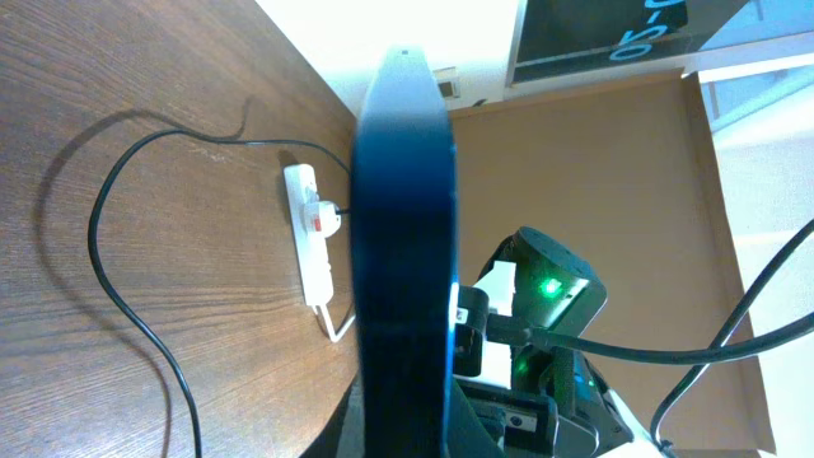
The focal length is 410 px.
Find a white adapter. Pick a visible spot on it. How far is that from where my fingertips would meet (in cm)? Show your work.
Where the fingertips would meet: pixel (403, 376), depth ≈ 9.5 cm
White adapter: pixel (314, 218), depth ≈ 57.3 cm
Ahead = object depth − fingertip depth = 57.3 − 9.5 = 47.8 cm
Right of the fingertips ≈ -12.8 cm
Down from the fingertips ≈ -5.0 cm
Straight-line distance = √(ahead² + right² + down²) = √(47.8² + (-12.8)² + (-5.0)²) = 49.7 cm
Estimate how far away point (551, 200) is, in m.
0.961
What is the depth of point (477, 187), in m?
0.998
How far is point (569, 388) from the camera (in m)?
0.272
